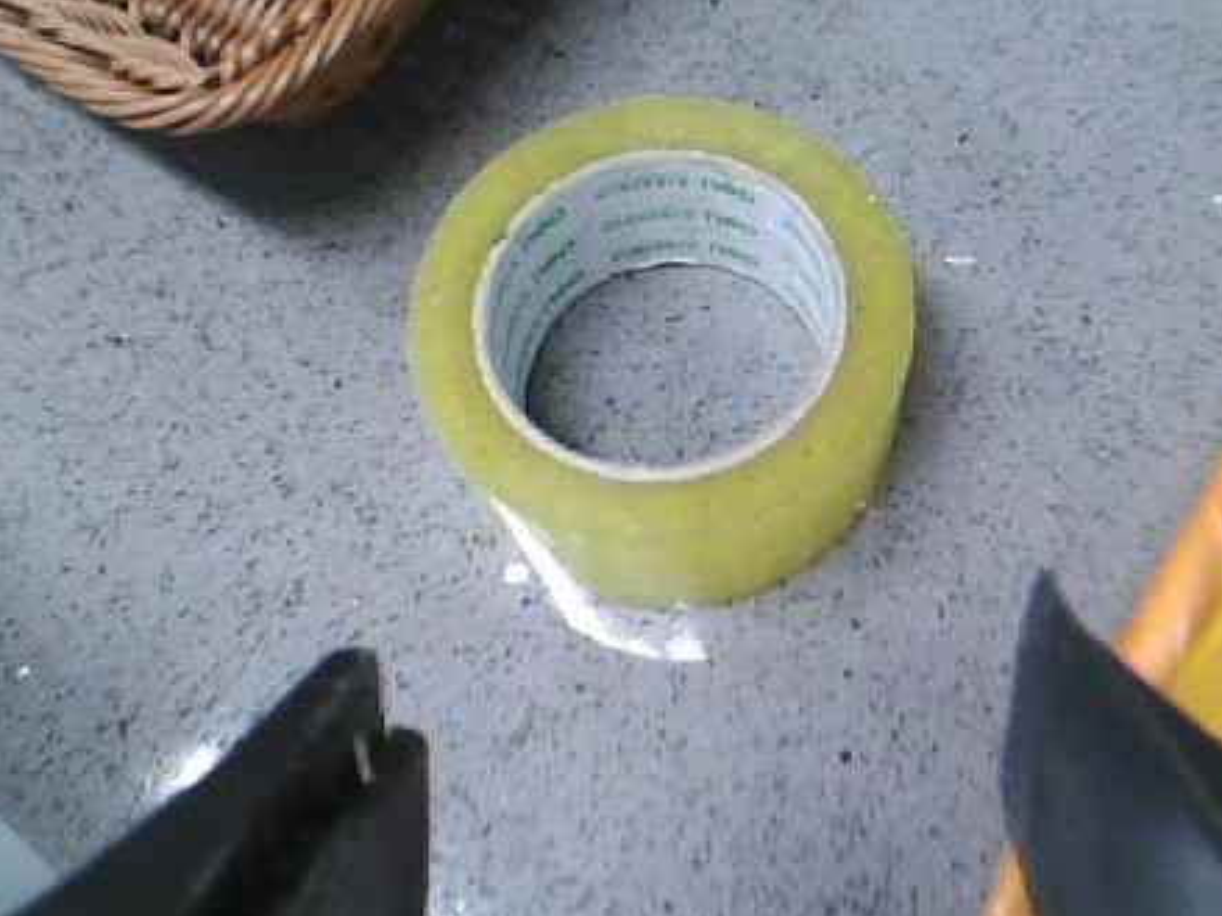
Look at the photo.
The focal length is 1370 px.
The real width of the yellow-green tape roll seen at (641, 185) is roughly 115 mm.
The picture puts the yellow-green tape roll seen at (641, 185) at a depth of 324 mm.
